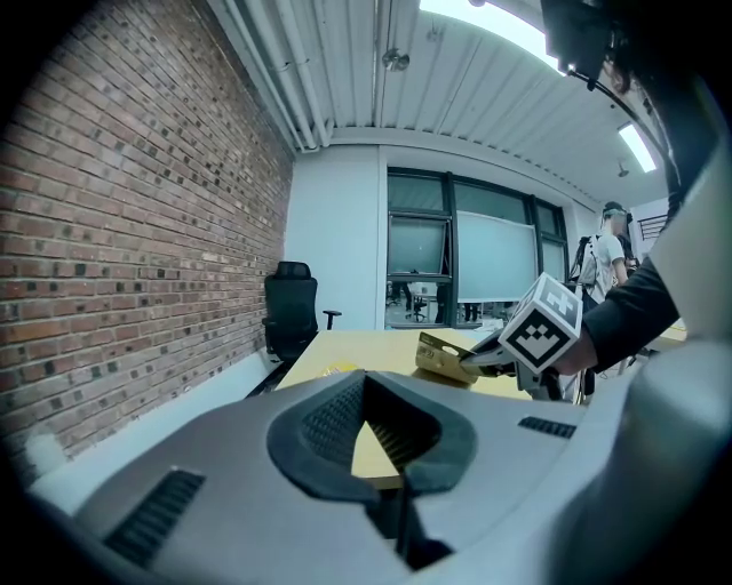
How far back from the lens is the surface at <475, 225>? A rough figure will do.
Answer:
Around 2.18 m.
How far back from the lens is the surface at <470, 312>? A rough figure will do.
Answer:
Around 2.24 m.
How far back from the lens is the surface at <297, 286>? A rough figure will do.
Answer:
Around 1.64 m.
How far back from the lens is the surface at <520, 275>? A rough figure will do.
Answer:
Around 2.21 m.
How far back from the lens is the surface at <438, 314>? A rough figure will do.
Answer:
Around 2.31 m.
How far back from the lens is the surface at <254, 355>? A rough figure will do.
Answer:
Around 1.27 m.
